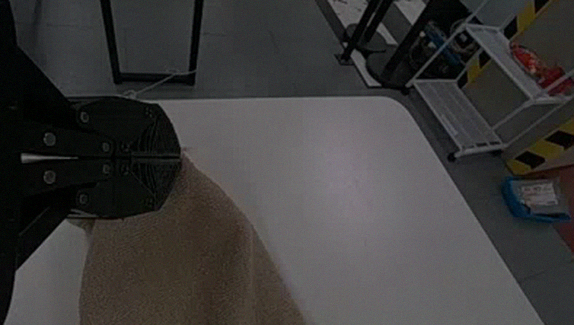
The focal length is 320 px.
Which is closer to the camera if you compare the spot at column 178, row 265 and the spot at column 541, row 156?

The spot at column 178, row 265

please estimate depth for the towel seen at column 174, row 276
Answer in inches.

10in

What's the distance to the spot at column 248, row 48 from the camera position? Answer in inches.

71in

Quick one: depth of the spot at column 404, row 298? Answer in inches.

13in

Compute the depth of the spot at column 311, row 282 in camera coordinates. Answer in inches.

12in

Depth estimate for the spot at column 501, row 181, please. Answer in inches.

71in

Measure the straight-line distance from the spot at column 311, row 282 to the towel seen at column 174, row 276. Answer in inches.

5in

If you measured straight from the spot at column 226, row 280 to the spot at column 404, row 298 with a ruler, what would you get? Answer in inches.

7in

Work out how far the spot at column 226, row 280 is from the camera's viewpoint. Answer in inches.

10in

